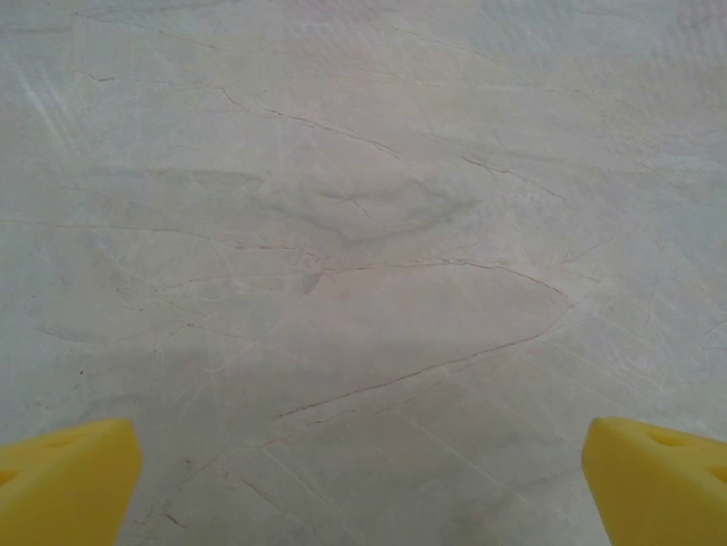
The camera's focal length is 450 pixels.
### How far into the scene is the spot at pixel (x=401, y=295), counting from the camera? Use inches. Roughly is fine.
7 inches

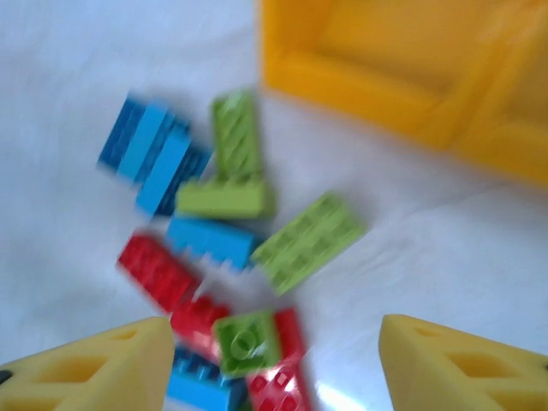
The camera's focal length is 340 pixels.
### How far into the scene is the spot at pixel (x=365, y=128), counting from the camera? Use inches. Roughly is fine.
9 inches

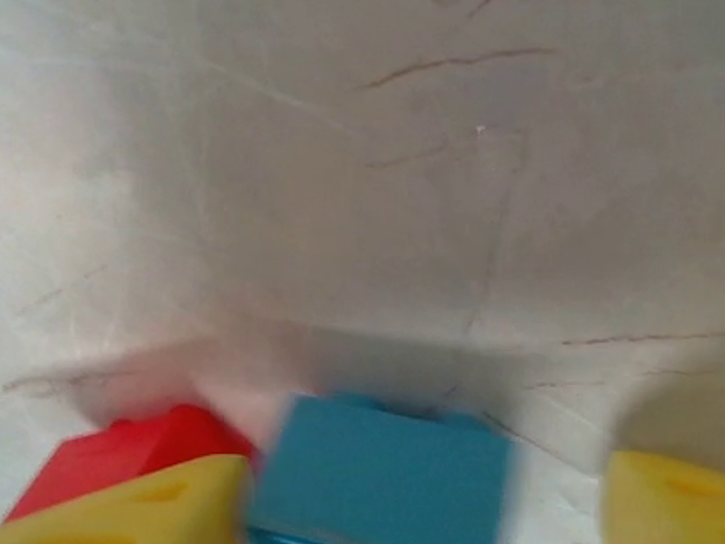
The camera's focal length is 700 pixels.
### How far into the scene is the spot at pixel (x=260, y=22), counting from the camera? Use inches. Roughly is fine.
3 inches

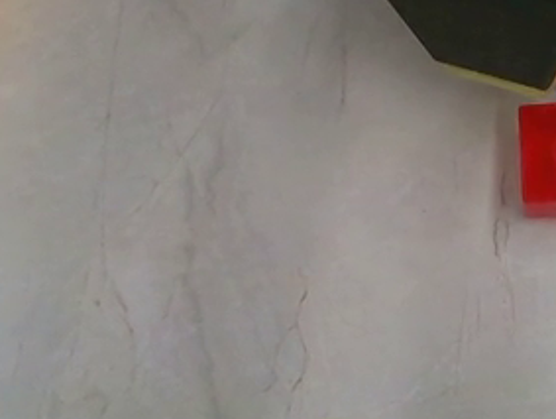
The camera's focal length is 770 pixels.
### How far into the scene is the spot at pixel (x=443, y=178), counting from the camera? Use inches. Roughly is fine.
10 inches

